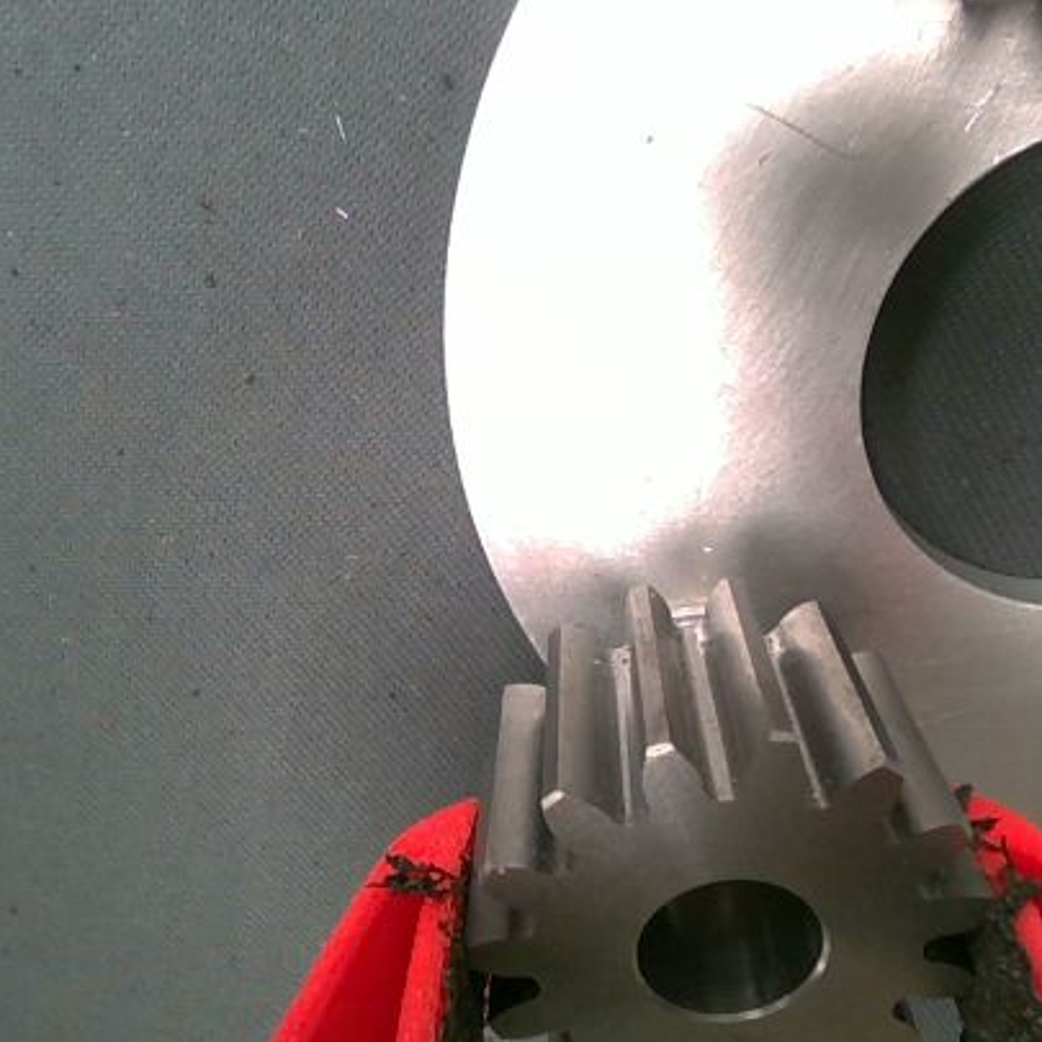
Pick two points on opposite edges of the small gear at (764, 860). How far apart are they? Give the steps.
Physical size ≈ 4.0 cm
Edge pixels: (486, 814), (987, 897)
Size in pixels = √((987 - 486)² + (897 - 814)²) = 508 px
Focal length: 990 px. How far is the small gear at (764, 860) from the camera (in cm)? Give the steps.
Distance = focal length · physical size / size in pixels = 990 · 4.0 / 508 = 7.8 cm
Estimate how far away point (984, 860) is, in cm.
7.9
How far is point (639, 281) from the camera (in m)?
0.099
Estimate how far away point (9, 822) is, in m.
0.141
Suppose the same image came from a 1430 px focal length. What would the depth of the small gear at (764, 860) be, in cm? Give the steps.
Distance = focal length · physical size / size in pixels = 1430 · 4.0 / 508 = 11.3 cm
